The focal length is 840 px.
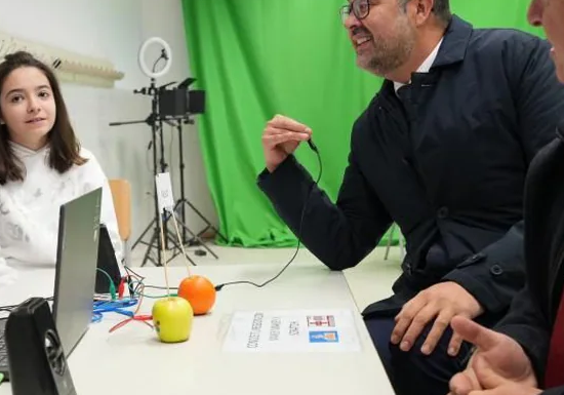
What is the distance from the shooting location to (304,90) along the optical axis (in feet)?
21.7

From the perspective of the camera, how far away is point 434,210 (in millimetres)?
2009

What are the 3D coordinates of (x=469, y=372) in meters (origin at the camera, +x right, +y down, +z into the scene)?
(0.26, 0.24, 1.19)

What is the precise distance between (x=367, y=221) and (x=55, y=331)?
3.95ft

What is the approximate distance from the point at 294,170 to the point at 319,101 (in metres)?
4.63

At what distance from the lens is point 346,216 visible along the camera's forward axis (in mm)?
2136

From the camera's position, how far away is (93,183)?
258cm

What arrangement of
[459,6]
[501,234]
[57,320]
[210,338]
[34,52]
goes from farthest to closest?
[459,6] → [34,52] → [501,234] → [210,338] → [57,320]

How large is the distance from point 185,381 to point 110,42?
4.93 meters

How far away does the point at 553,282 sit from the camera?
4.08ft

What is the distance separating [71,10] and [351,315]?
3.82 metres

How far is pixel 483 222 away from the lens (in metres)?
1.95

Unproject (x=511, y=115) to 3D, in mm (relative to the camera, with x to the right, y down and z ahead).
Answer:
(499, -178, 1947)

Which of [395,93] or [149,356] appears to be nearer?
[149,356]

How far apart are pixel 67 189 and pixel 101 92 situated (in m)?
3.14

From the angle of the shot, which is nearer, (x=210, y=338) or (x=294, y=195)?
(x=210, y=338)

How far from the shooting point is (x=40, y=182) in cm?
254

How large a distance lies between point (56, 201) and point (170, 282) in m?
0.70

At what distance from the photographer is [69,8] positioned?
4875 millimetres

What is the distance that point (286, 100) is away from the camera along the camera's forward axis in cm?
664

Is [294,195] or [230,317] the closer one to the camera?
[230,317]

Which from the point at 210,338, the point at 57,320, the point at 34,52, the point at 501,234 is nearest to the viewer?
the point at 57,320

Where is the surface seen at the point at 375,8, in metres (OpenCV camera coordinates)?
(0.22, -0.45, 2.10)
